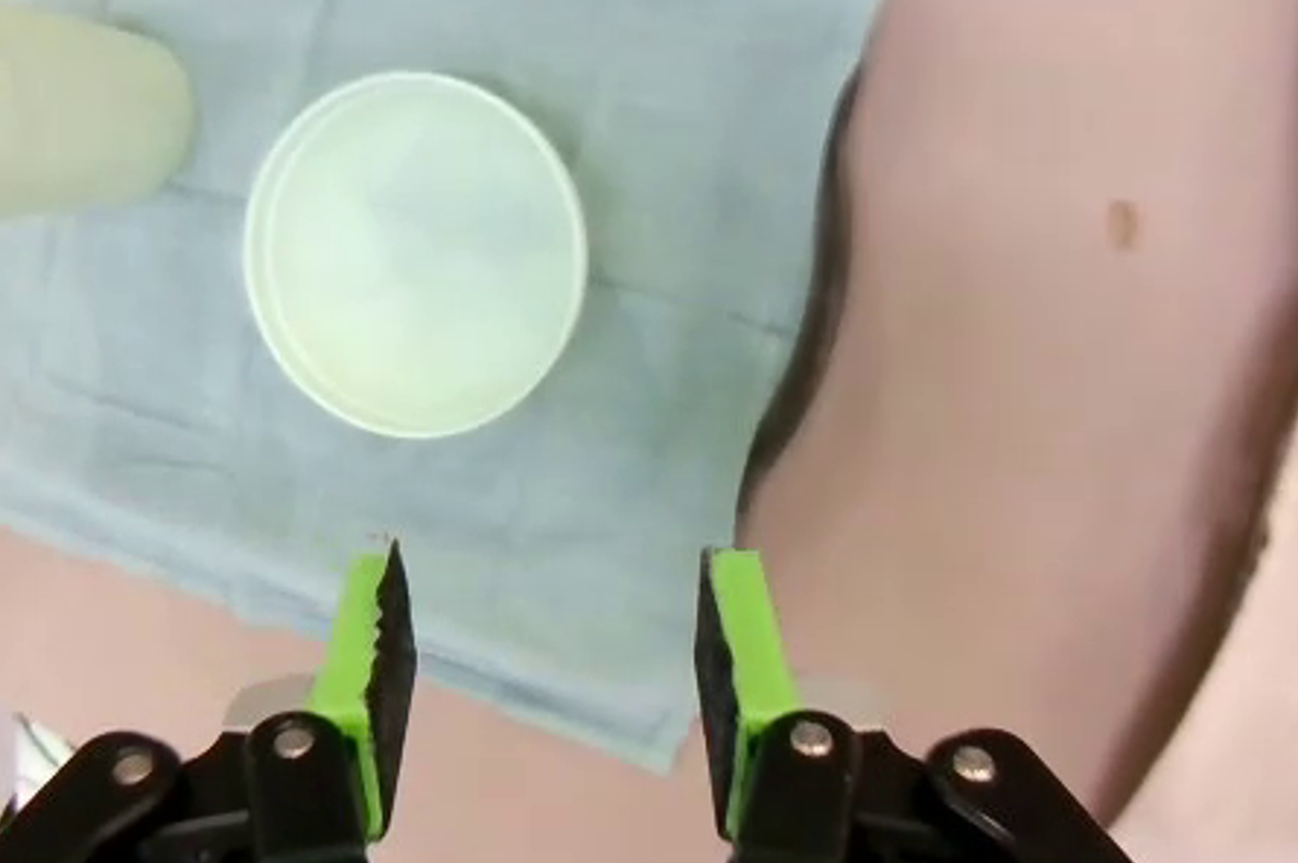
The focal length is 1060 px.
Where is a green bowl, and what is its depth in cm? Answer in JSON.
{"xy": [415, 252], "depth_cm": 33.5}
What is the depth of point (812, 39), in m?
0.318
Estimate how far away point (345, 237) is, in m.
0.338
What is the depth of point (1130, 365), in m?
0.317
